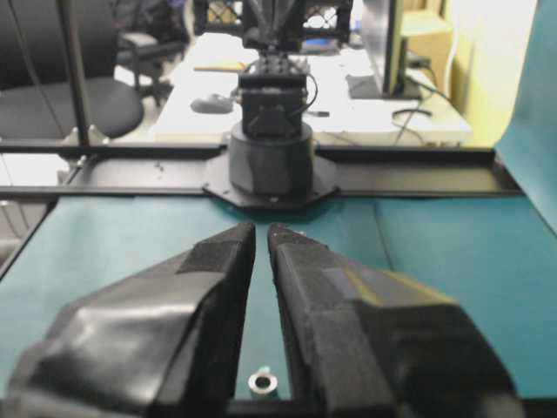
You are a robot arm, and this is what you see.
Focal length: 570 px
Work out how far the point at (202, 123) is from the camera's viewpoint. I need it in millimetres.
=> The point at (202, 123) sits about 987 millimetres away.
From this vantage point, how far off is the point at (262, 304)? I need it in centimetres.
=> That's 53.1 centimetres.
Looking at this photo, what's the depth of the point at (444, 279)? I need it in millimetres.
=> It's 562 millimetres away.
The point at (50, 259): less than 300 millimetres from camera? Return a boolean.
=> False
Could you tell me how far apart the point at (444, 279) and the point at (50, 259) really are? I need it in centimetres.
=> Roughly 39.7 centimetres in a straight line.
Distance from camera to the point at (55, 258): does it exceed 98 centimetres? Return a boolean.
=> False
